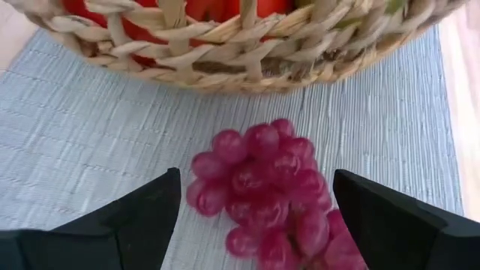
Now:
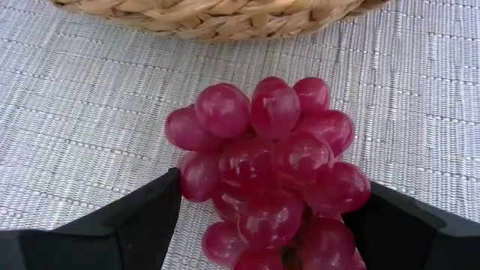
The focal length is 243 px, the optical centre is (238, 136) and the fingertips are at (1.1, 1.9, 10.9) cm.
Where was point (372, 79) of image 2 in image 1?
[326, 124]
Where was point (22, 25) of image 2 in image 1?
[45, 66]
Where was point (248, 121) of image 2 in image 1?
[248, 151]
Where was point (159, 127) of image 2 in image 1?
[164, 156]
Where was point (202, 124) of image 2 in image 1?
[219, 155]
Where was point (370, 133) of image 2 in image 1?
[325, 164]
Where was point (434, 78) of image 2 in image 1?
[369, 125]
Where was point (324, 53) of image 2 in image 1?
[292, 104]
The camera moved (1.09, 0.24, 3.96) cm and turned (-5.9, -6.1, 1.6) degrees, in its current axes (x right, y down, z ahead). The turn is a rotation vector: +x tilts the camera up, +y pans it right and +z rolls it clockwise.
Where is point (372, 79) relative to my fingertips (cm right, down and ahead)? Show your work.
In image 1: (326, 124)
Lens distortion: small
Without the rotation = (326, 124) rotated by (5.9, 6.1, -1.6) degrees = (357, 95)
Disparity in y = 95 - 79 = 16 px
Pixels from centre = 95 - 136 = -41 px
Depth = (focal length * move down - pixels from centre * move ahead) / disparity = (243 * 0.24 - (-41) * 3.96) / 16 = (58.32 - (-162.36)) / 16 = 220.68 / 16 = 13.8 cm
Right of the camera = (x - centre x) * depth / focal length = (372 - 238) * 13.8 / 243 = 7.6 cm
Down from the camera = (y - centre y) * depth / focal length = (79 - 136) * 13.8 / 243 = -3.2 cm
From the fingertips = (right, down, depth) - fingertips = (7.6, -3.2, 13.8) - (1.1, 1.9, 10.9) = (6.5, -5.1, 2.9) cm
Between the fingers? no
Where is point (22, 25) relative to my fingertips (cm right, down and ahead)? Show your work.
In image 1: (45, 66)
Lens distortion: small
Without the rotation = (45, 66) rotated by (5.9, 6.1, -1.6) degrees = (77, 49)
Disparity in x = 77 - 22 = 55 px
Pixels from centre = 77 - 238 = -161 px
Depth = (focal length * move right - pixels from centre * move ahead) / disparity = (243 * 1.09 - (-161) * 3.96) / 55 = (264.87 - (-637.56)) / 55 = 902.43 / 55 = 16.4 cm
Right of the camera = (x - centre x) * depth / focal length = (22 - 238) * 16.4 / 243 = -14.6 cm
Down from the camera = (y - centre y) * depth / focal length = (25 - 136) * 16.4 / 243 = -7.5 cm
From the fingertips = (right, down, depth) - fingertips = (-14.6, -7.5, 16.4) - (1.1, 1.9, 10.9) = (-15.7, -9.4, 5.5) cm
Between the fingers? no
